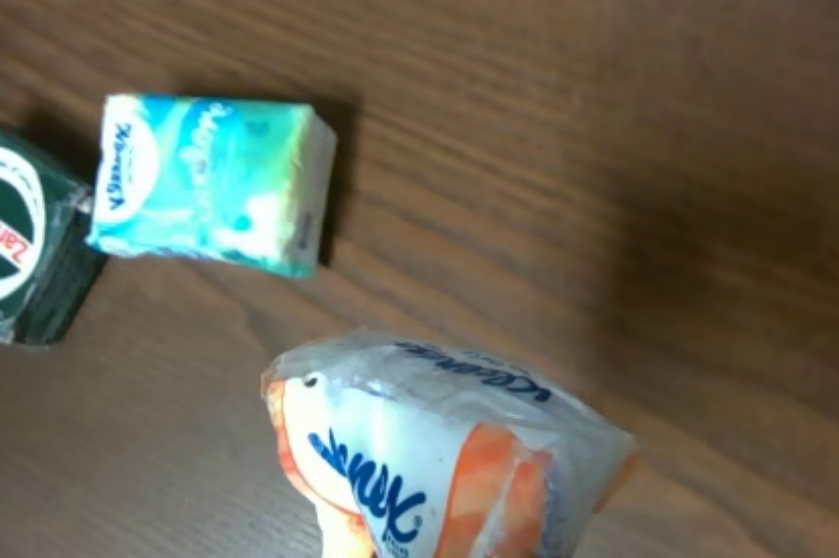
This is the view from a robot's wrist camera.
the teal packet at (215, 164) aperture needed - 5 centimeters.
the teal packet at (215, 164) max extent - 7 centimeters.
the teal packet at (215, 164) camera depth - 20 centimeters.
